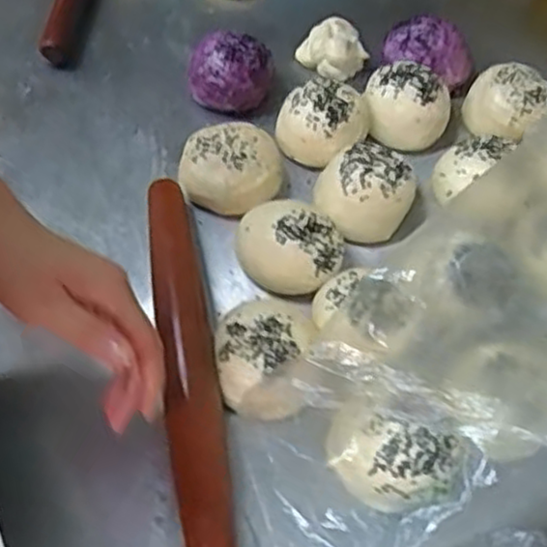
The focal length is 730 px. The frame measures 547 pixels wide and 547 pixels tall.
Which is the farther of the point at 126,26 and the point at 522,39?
the point at 522,39

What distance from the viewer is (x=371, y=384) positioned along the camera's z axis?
0.490m

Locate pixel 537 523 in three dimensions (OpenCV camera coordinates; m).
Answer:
(0.190, 0.180, 0.533)

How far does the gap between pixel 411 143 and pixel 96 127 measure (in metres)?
0.309

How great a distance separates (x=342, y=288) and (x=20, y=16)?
50.0cm

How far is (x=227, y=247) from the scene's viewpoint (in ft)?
2.124

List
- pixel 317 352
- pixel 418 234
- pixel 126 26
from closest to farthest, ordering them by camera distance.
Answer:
pixel 317 352 → pixel 418 234 → pixel 126 26

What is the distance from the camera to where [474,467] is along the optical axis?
517mm

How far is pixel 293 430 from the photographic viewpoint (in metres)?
0.558

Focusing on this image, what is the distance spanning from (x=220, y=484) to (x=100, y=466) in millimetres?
96

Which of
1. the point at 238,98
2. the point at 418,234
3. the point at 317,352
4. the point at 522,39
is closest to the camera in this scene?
the point at 317,352

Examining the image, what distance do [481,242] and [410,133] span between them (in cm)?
15.8

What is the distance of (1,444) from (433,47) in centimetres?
54.9

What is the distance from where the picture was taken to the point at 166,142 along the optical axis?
70.6cm

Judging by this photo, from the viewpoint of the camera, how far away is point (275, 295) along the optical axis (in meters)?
0.622

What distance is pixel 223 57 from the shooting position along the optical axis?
708 mm

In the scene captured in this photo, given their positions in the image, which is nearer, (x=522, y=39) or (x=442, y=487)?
(x=442, y=487)

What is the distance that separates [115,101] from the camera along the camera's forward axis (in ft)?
2.399

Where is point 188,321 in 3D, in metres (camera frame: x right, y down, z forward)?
(-0.065, 0.037, 0.559)

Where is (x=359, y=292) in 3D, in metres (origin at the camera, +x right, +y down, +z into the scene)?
(0.068, 0.015, 0.581)

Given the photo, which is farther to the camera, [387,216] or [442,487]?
[387,216]

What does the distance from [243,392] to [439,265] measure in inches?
7.76

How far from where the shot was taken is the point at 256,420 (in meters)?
0.567
